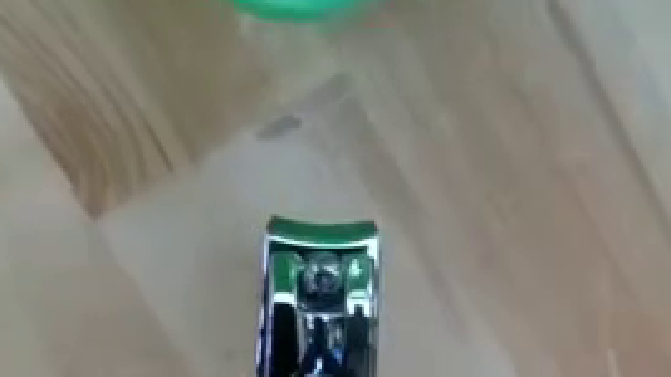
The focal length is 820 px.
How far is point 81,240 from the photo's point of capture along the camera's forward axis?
0.379 feet

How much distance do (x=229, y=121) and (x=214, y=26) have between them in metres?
0.01

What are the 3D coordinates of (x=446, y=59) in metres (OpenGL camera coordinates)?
(0.016, 0.019, -0.130)

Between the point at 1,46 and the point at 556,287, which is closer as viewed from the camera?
the point at 1,46

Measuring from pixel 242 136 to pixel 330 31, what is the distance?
0.067ft

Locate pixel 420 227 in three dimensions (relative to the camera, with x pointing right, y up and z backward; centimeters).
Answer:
(1.3, -0.6, -12.8)

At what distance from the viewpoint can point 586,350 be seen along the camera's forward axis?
135 mm

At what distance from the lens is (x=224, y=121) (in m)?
0.12

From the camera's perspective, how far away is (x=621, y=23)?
137 mm

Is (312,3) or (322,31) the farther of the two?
(322,31)

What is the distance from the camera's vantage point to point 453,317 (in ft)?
0.42

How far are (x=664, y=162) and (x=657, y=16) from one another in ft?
0.07

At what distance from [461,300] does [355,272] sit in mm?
37

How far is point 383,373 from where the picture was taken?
4.98 inches

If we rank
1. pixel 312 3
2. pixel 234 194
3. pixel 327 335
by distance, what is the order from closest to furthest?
pixel 312 3, pixel 327 335, pixel 234 194

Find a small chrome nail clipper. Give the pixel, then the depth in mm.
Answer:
[315,370], 96 mm

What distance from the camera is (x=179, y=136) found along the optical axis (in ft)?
0.39

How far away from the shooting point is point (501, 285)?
131mm
